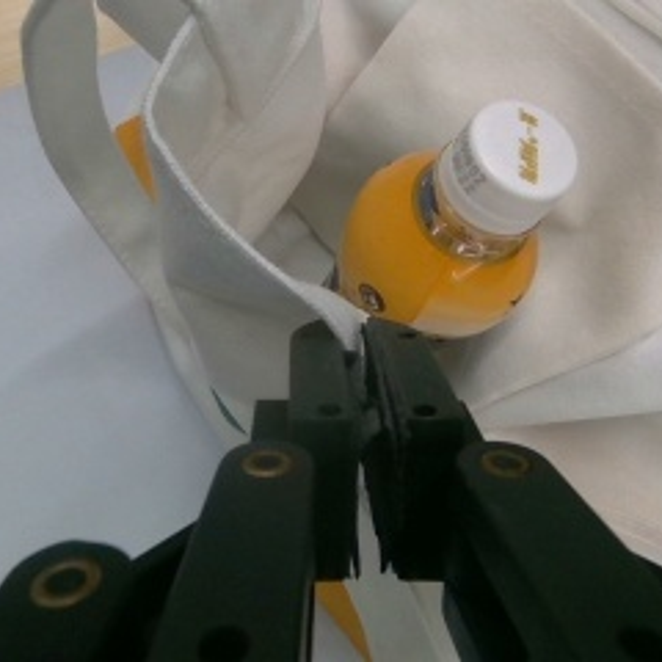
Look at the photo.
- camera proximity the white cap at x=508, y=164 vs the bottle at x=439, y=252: The white cap
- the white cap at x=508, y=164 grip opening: 3.3 cm
